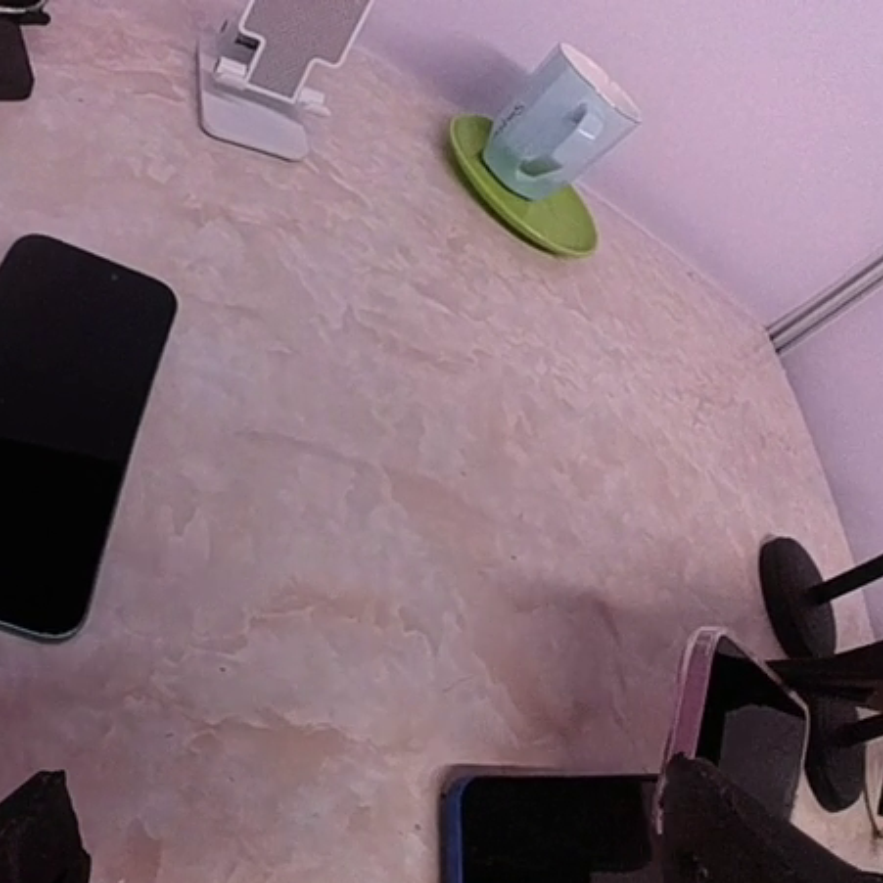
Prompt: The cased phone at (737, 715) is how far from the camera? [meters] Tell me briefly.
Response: Approximately 0.221 m.

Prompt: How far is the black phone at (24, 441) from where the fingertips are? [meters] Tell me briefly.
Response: Around 0.166 m to the black phone at (24, 441).

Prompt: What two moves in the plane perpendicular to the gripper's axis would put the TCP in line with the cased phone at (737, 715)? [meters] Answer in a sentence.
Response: The sideways and vertical offset from the gripper's axis to the cased phone at (737, 715) is 0.138 m to the right and 0.092 m down.

